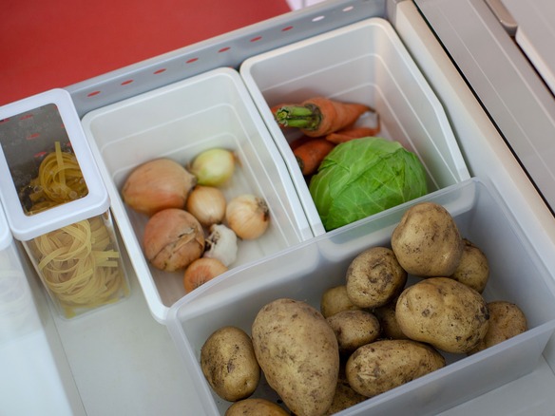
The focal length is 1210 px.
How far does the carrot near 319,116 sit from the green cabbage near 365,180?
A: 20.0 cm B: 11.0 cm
B: 11.0 cm
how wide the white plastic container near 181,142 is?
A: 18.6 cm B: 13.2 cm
A: 18.6 cm
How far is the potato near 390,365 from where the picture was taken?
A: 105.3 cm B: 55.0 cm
A: 105.3 cm
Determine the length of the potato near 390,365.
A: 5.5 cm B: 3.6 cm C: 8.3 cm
C: 8.3 cm
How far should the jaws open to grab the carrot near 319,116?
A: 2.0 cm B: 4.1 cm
B: 4.1 cm
